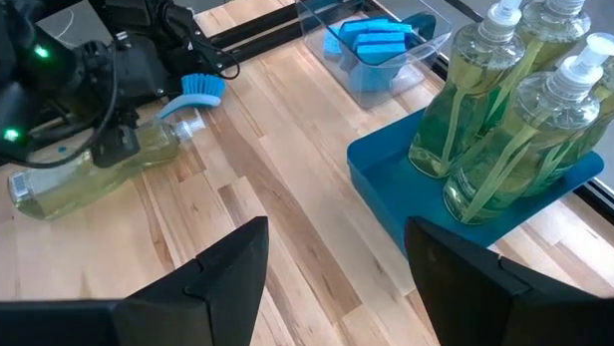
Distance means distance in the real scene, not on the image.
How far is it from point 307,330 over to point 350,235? 4.8 inches
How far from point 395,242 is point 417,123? 6.5 inches
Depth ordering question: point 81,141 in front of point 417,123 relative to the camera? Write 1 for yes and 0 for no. 0
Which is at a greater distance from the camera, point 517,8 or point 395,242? point 395,242
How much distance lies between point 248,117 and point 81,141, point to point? 10.7 inches
